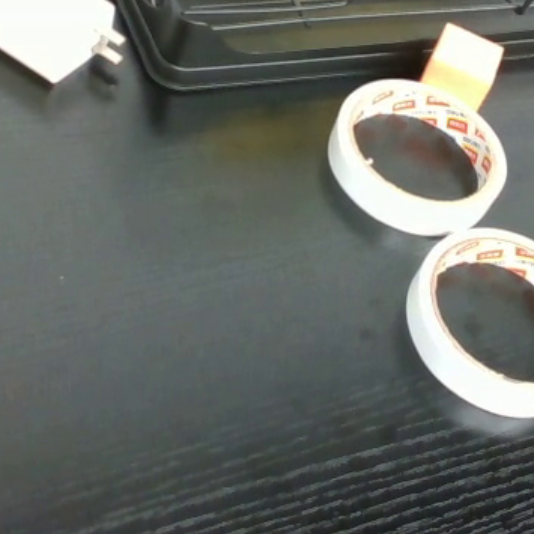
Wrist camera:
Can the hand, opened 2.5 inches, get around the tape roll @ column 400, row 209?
nope

